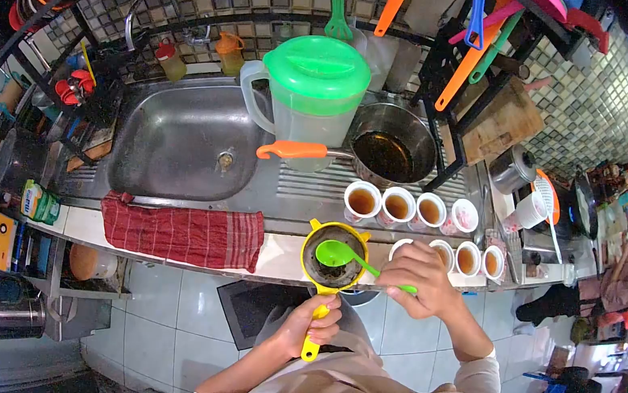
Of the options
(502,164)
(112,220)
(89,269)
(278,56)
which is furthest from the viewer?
(89,269)

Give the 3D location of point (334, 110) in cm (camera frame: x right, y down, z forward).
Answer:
(3.3, -13.5, 37.3)

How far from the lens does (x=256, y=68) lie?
1.088 feet

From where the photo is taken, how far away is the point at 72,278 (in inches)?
31.40

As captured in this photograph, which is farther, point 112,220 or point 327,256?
point 112,220

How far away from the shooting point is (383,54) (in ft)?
1.618

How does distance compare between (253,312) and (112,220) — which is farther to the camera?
(253,312)

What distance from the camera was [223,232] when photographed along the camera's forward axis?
0.470 metres

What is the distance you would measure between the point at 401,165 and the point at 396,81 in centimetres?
24.5

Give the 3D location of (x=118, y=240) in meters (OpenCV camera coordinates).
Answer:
(-0.455, 0.093, 0.440)

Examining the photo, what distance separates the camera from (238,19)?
1.706 feet

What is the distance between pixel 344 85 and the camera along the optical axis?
1.107ft

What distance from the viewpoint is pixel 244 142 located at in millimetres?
707

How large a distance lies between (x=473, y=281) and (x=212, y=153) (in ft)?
2.601

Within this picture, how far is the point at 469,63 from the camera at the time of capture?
268 millimetres

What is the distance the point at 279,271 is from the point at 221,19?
66.6 centimetres

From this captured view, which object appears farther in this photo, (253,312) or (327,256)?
(253,312)

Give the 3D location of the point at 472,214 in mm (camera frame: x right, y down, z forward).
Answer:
(345, 32, 457)

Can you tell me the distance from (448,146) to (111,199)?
0.796 metres

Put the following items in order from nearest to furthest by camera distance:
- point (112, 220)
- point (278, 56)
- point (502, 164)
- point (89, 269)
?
point (278, 56), point (112, 220), point (502, 164), point (89, 269)

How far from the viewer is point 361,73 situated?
13.39 inches

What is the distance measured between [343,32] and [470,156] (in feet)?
1.088

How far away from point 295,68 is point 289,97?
63mm
